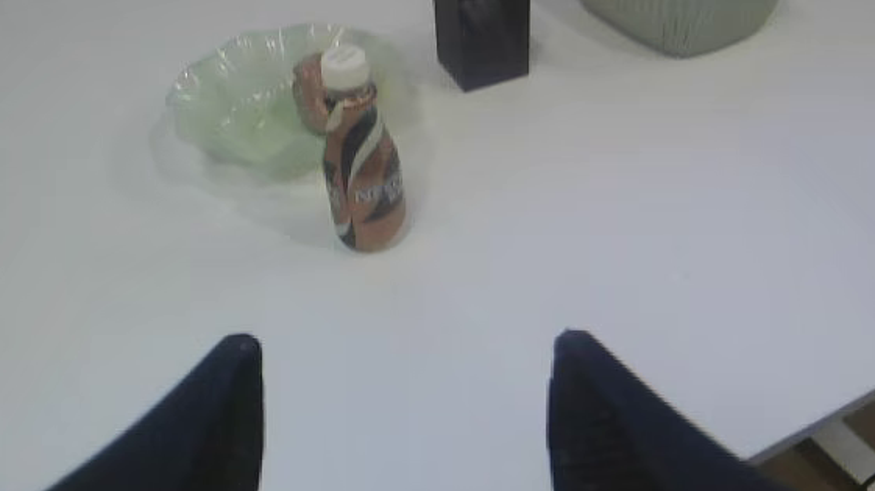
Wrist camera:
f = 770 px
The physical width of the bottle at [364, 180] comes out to 48 mm.
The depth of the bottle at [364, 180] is 544 mm.
